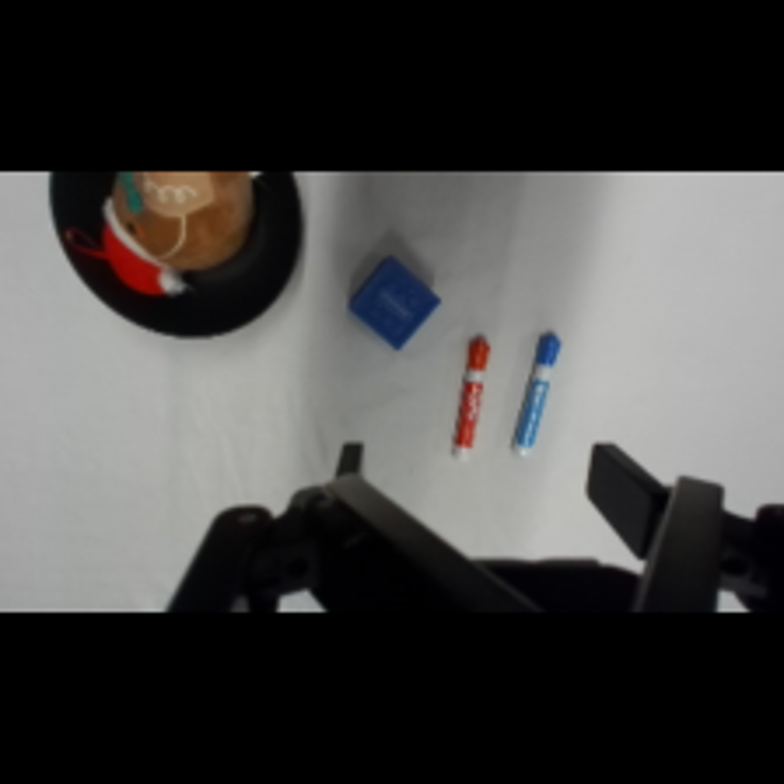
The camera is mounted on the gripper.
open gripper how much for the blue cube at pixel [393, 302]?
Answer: approx. 60 millimeters
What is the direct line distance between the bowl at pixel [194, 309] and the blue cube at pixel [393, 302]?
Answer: approx. 167 millimeters
